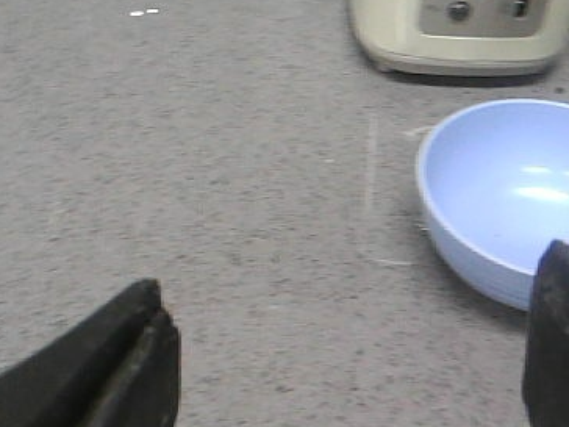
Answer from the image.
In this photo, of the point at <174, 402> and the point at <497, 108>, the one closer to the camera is the point at <174, 402>.
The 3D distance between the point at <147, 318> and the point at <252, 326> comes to 274 millimeters.
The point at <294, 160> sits 463 millimeters from the camera.
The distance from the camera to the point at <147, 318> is 104 millimeters.
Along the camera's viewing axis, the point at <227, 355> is 364 millimeters out.
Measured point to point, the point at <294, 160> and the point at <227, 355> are 143 millimeters apart.
